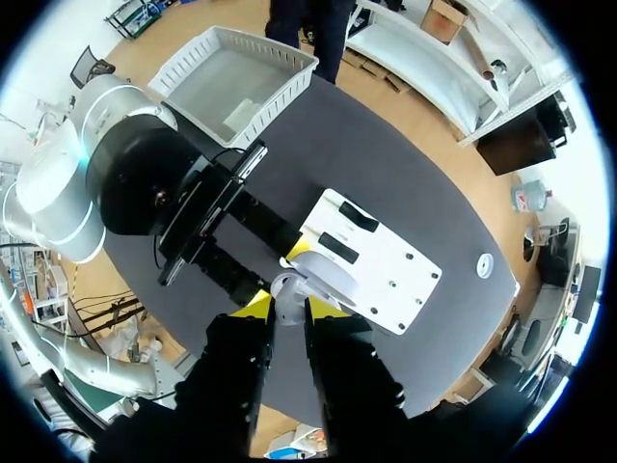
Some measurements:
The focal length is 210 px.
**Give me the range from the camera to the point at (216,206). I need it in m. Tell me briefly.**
The depth of the point at (216,206) is 0.127 meters.

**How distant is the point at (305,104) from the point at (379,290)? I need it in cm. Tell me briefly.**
The straight-line distance between the point at (379,290) and the point at (305,104) is 38.7 centimeters.

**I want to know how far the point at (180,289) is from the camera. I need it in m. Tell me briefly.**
Along the camera's viewing axis, the point at (180,289) is 0.359 meters out.

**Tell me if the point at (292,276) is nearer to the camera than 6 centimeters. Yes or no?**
No.

